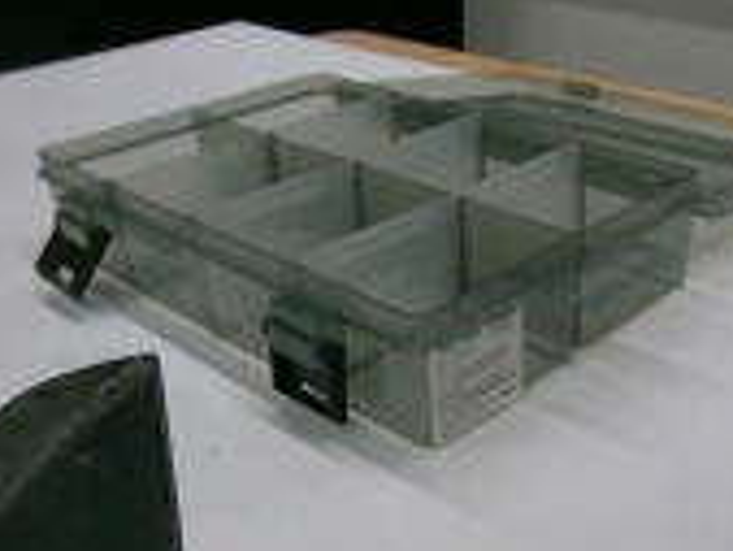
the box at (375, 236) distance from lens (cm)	27.1
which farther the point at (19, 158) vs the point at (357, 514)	point at (19, 158)
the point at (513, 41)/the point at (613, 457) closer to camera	point at (613, 457)
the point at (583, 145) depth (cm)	32.2
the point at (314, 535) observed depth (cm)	21.8
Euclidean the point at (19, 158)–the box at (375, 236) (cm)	26.8
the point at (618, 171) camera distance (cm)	31.5
